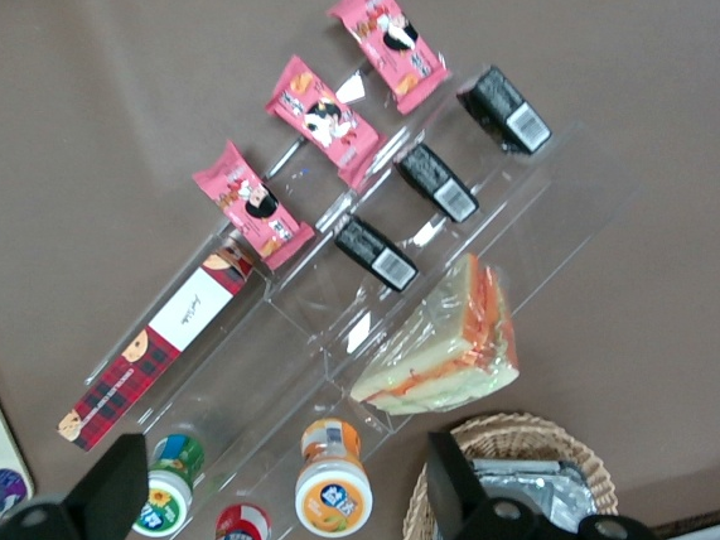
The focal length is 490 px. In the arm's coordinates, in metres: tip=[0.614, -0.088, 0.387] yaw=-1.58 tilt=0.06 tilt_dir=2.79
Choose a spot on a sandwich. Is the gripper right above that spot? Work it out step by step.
Sandwich: pixel (450, 345)
Where the gripper would land: (321, 255)
Offset right in the image ≈ 0.086 m
Offset up in the image ≈ -0.021 m
Image right, in the arm's axes = (cos(yaw), sin(yaw)) = (cos(-1.58), sin(-1.58)) = (-0.009, -1.000)
Image up, in the arm's axes = (-sin(yaw), cos(yaw)) = (1.000, -0.009)
Move = offset right × image right + offset up × image up = 0.086 × (-0.009, -1.000) + (-0.021) × (1.000, -0.009) = (-0.022, -0.086) m
Target = tip + move = (0.614, -0.088) + (-0.022, -0.086) = (0.592, -0.174) m
Length of the move = √((-0.022)² + (-0.086)²) = 0.089 m
Lined up (within 0.02 m)? 0.089 ≥ 0.02, so no
